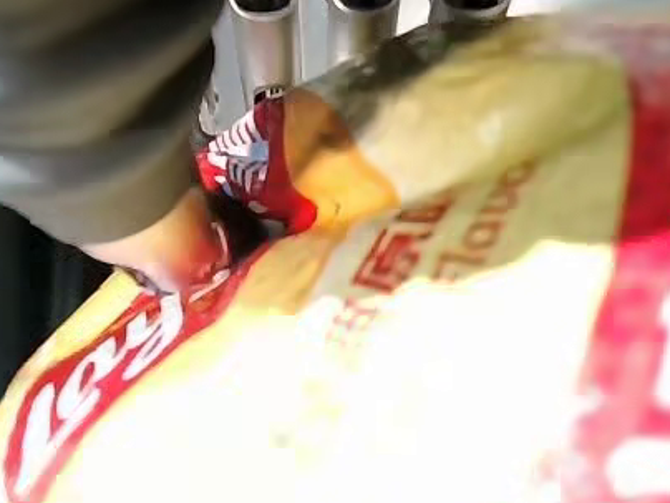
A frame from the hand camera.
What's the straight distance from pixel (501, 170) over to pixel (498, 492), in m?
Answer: 0.040 meters
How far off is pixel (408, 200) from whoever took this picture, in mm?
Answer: 79 millimeters
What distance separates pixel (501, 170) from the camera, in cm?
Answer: 7.3 centimeters
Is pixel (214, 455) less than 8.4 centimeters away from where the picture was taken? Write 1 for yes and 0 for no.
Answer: 1
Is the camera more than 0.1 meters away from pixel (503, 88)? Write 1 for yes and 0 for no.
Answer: 0
